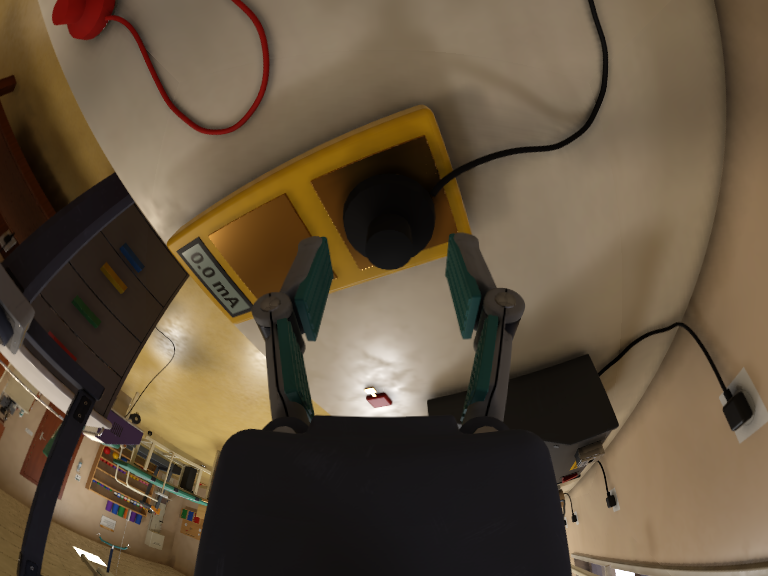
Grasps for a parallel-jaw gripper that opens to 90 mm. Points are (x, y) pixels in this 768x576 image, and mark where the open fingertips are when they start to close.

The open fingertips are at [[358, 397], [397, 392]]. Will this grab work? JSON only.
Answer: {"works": true}

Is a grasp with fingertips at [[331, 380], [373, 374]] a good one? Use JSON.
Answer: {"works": false, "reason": "misses"}

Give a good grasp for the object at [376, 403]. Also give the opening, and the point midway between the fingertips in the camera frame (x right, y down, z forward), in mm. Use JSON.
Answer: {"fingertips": [[361, 400], [396, 392]], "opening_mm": 51, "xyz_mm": [-7, 142, 379]}

